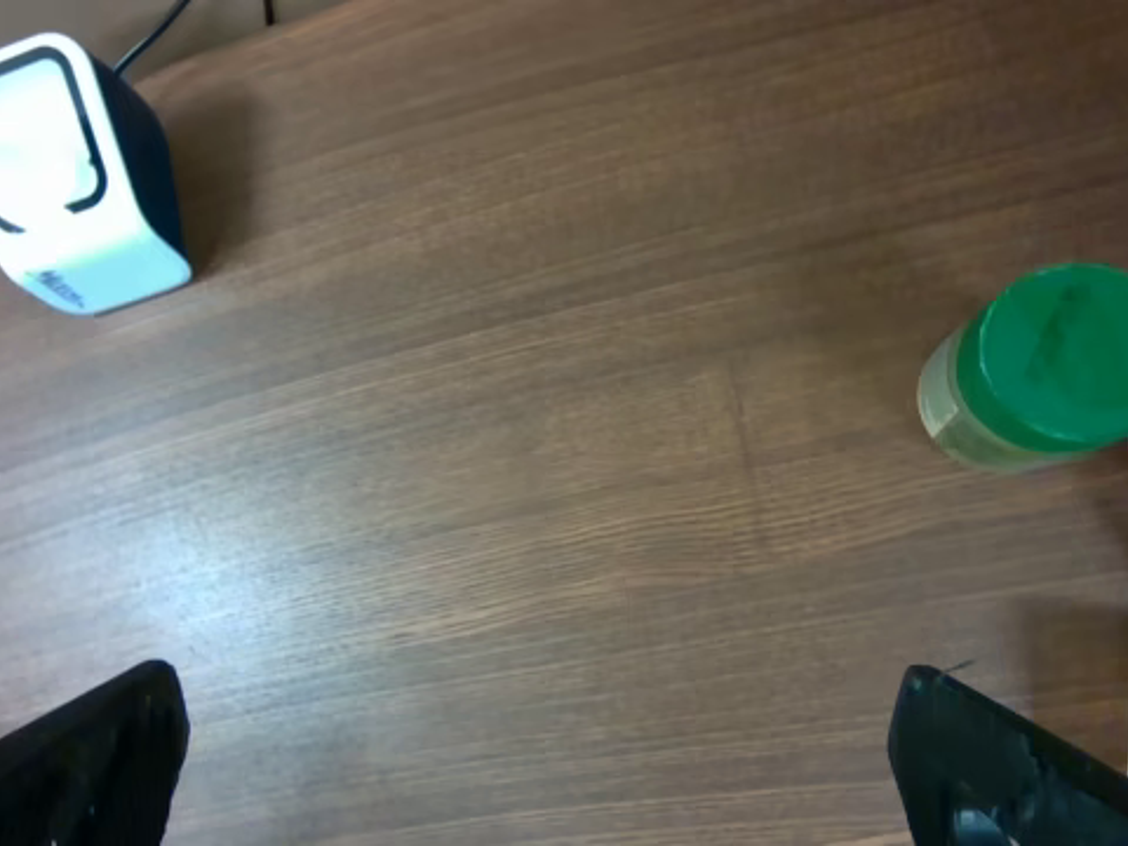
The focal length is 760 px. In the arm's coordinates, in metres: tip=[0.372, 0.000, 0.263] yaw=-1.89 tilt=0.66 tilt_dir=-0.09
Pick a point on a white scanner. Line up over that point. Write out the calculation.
White scanner: at (62, 149)
Where the gripper would land: (643, 617)
Error right in the picture ≈ -0.289 m
Error up in the picture ≈ 0.234 m
Picture right, in the arm's axes = (cos(yaw), sin(yaw)) = (cos(-1.89), sin(-1.89)) = (-0.314, -0.949)
Picture up, in the arm's axes = (-sin(yaw), cos(yaw)) = (0.949, -0.314)
Move = error right * picture right + error up * picture up = -0.289 * (-0.314, -0.949) + 0.234 * (0.949, -0.314) = (0.313, 0.201) m
Goal = tip + move = (0.372, 0.000) + (0.313, 0.201) = (0.685, 0.201) m
Length of the move = sqrt(0.313^2 + 0.201^2) = 0.372 m
Lined up already (within 0.02 m)? 0.372 >= 0.02, so no
